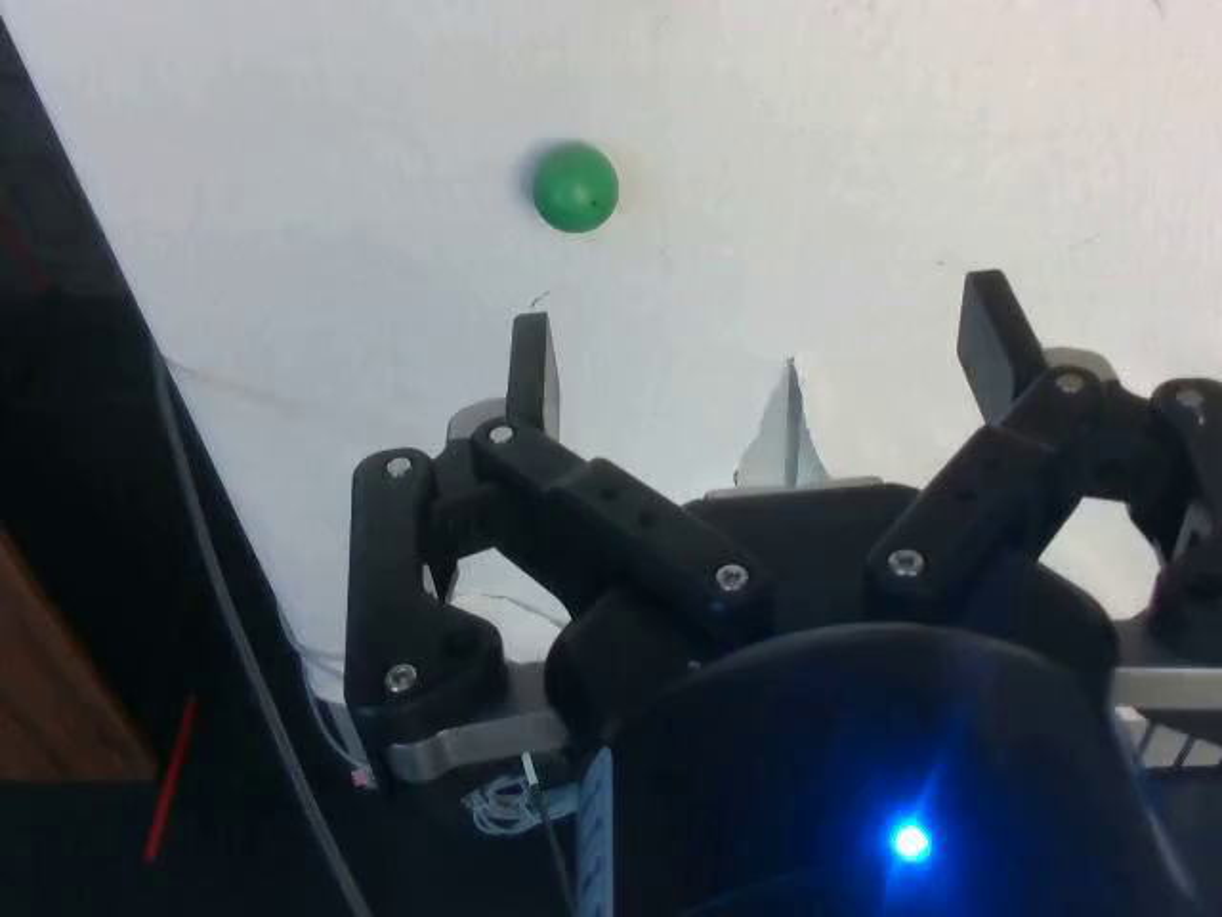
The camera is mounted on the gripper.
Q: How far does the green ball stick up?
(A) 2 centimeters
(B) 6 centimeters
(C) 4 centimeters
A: C
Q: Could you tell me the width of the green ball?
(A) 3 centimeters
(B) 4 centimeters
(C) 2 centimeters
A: B
